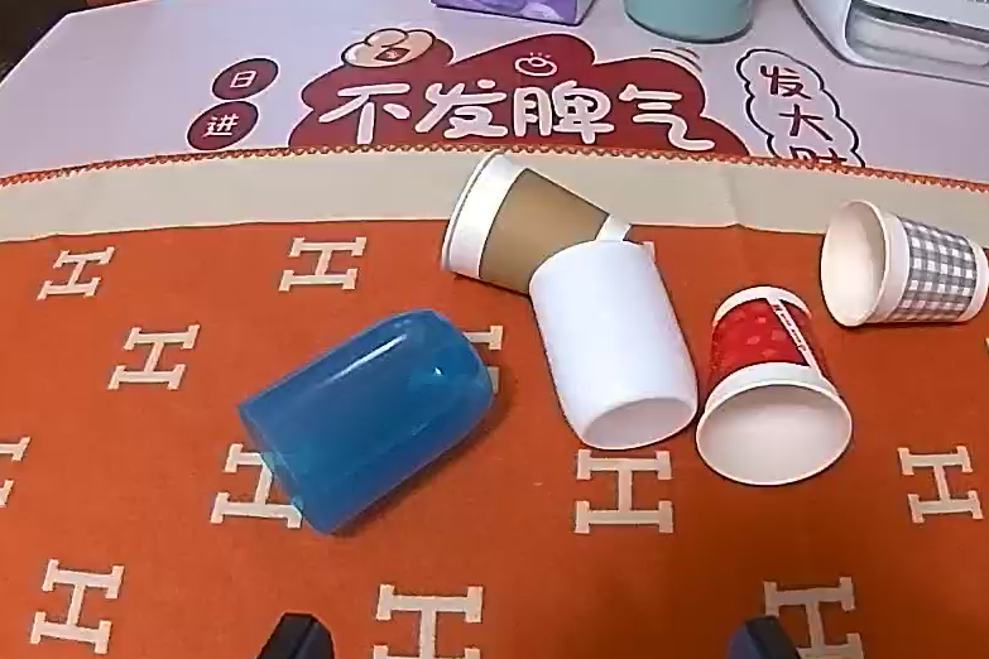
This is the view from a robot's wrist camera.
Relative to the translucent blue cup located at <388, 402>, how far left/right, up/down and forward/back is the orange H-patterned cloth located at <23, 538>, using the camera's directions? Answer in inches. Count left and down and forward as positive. (8.1, 2.8, 0.1)
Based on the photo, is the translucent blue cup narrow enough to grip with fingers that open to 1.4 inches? no
